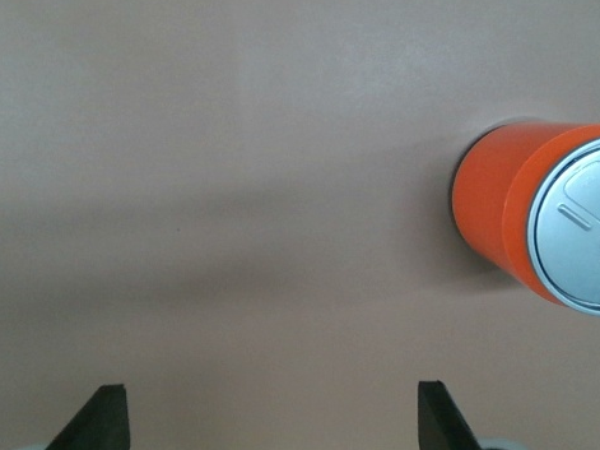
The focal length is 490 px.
pixel [457, 269]–pixel [310, 0] distance (cm): 38.4
depth of pixel [531, 126] (cm): 53.2
lens-to-pixel [310, 0] distance (cm): 57.5
